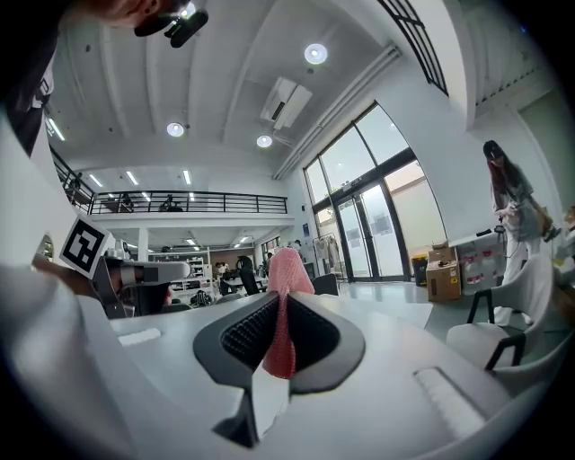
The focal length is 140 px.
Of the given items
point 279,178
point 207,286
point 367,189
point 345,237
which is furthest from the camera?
point 279,178

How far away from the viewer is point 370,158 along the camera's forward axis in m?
2.758

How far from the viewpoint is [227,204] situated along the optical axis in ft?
14.620

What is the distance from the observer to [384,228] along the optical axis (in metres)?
2.627

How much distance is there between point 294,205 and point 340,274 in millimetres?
2922

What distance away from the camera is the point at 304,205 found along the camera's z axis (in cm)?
464.8

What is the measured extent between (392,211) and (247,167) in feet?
16.454

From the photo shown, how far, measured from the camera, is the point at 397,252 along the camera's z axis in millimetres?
2357

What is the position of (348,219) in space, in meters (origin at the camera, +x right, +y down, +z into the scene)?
(1.677, -0.183, 3.464)

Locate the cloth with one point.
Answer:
[285,297]

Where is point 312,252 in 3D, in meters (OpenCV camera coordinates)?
(0.861, 0.857, 4.318)

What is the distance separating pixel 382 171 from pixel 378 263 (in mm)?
2091

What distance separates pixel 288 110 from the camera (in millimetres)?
3123

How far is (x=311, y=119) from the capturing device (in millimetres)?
3686

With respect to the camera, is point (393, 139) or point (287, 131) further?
point (287, 131)

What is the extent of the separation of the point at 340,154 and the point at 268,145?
2289 mm

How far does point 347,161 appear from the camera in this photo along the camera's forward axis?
3367 millimetres
